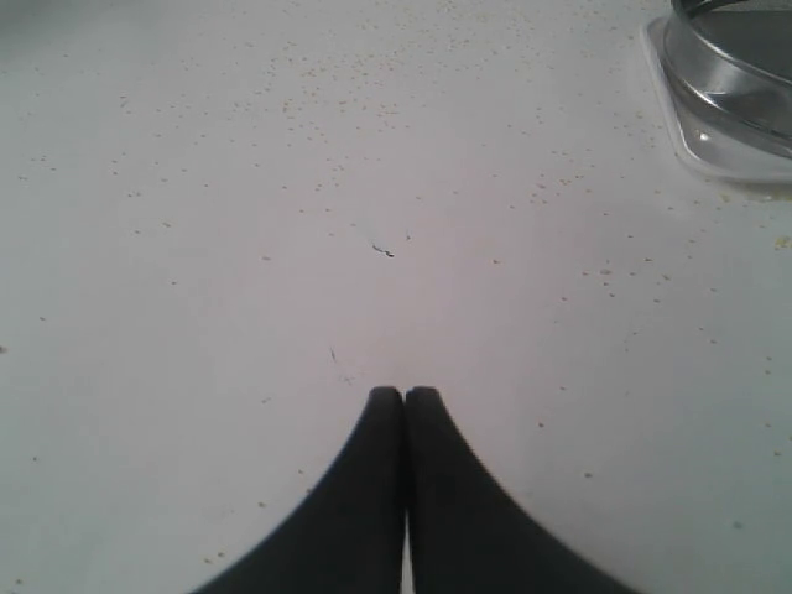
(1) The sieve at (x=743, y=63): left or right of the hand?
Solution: Horizontally, the sieve at (x=743, y=63) is offset from the gripper to the right.
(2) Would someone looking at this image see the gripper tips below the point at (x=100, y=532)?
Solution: No.
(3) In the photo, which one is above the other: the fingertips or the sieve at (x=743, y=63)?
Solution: The sieve at (x=743, y=63) appears above the fingertips in the photo.
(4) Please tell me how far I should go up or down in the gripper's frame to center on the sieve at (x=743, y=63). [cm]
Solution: Looking through the wrist camera, the vertical separation between the gripper's forward line and the sieve at (x=743, y=63) is 6.0 cm up.
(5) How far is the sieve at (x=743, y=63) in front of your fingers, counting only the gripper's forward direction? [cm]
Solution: Moving straight along its axis, the tool tip reaches the level of the sieve at (x=743, y=63) after 24.5 cm.
